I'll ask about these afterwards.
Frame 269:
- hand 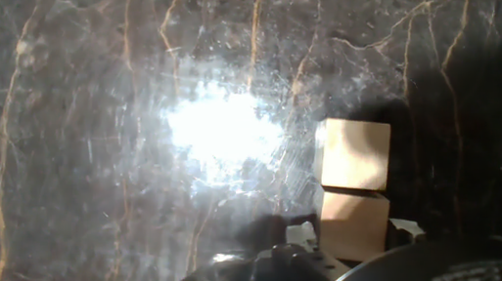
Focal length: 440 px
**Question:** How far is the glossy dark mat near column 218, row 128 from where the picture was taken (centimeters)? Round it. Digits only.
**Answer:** 23

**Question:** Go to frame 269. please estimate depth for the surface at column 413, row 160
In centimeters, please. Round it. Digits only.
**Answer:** 23

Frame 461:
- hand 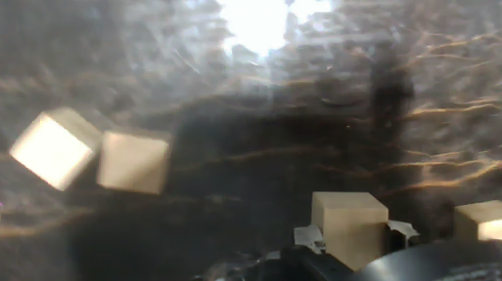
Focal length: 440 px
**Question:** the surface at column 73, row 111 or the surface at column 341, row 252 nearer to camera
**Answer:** surface at column 341, row 252

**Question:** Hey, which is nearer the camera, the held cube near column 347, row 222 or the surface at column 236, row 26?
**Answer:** held cube near column 347, row 222

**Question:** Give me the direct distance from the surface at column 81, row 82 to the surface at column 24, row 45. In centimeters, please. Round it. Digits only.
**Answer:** 4

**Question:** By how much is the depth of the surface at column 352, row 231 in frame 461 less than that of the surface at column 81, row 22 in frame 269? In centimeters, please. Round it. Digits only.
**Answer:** 6

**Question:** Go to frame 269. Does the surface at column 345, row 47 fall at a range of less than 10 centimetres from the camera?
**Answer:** no

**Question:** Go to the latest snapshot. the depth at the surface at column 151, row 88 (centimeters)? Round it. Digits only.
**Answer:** 26

